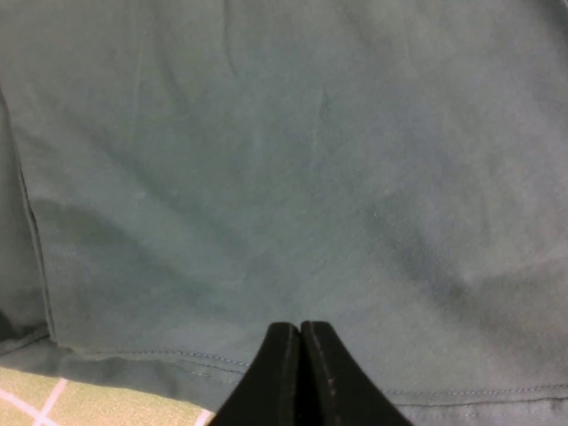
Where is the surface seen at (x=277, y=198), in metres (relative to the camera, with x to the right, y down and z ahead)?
(-0.002, -0.005, 0.191)

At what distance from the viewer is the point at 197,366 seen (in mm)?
177

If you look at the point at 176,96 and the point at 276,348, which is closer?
the point at 276,348

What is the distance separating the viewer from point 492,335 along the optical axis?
0.602 feet

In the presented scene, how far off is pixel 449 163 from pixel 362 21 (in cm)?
6.1

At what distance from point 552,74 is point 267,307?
0.13 metres

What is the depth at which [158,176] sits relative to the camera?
191 mm

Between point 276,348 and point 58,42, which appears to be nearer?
point 276,348

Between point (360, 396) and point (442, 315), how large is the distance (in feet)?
0.36

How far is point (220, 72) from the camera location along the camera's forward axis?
19.7 cm

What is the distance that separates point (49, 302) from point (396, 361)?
0.373ft

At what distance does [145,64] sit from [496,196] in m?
0.14

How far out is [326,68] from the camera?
0.646 ft

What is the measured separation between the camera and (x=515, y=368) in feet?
0.60

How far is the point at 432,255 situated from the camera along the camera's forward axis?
18.7cm

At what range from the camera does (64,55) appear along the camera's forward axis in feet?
0.66

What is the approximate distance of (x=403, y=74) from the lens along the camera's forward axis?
0.20 meters

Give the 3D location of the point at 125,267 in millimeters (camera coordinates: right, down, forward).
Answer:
(-52, 18, 177)

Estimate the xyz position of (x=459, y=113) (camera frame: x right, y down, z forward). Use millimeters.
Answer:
(63, -36, 194)

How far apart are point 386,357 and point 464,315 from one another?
0.03m

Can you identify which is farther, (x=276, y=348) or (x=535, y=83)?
(x=535, y=83)
